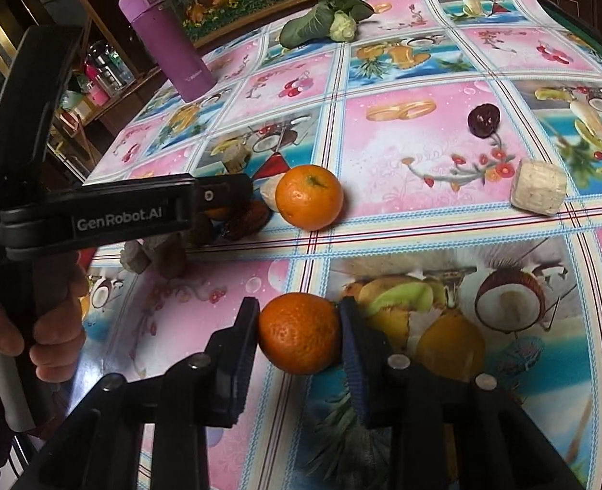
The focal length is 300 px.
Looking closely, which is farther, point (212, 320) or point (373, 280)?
point (212, 320)

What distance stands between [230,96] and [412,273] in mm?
336

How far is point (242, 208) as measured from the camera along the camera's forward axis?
0.588 ft

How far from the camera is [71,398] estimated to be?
162 millimetres

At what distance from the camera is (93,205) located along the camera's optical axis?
86mm

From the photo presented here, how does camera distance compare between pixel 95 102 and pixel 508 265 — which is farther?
pixel 95 102

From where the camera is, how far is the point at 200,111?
365 millimetres

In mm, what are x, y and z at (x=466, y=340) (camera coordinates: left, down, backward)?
(-66, 39, -102)

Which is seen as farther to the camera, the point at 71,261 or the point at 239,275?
the point at 239,275

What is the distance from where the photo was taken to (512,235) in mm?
115

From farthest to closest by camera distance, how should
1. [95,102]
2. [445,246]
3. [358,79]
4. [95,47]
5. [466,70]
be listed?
[95,102] > [95,47] > [358,79] > [466,70] > [445,246]

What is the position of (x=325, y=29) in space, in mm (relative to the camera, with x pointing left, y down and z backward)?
(-34, -285, -317)

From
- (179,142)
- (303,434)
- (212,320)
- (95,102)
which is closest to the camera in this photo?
(303,434)

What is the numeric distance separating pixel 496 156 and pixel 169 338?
22.4cm

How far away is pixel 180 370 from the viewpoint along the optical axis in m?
0.07

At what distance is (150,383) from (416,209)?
14.0 cm

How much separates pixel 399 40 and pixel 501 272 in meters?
0.30

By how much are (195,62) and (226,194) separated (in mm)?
354

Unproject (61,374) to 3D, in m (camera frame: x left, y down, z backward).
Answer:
(0.131, 0.074, -0.111)

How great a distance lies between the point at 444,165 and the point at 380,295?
8.7 cm

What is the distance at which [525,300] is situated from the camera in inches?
3.84

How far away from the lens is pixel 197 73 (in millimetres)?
386

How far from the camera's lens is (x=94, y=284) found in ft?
0.77
